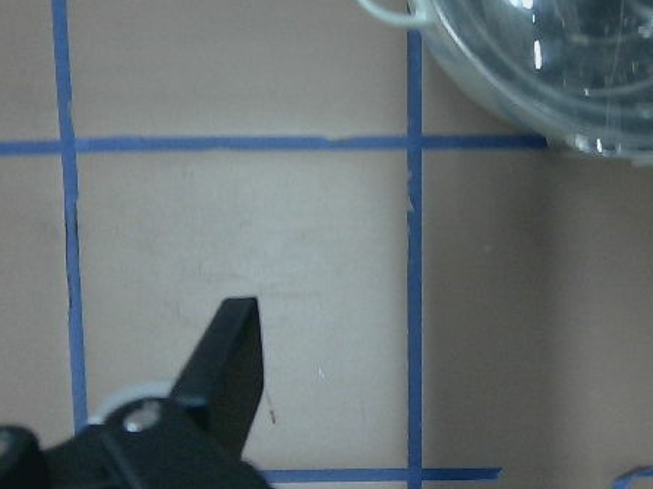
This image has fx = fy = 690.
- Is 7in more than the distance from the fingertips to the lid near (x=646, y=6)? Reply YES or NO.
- NO
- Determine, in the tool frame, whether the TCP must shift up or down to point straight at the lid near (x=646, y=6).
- up
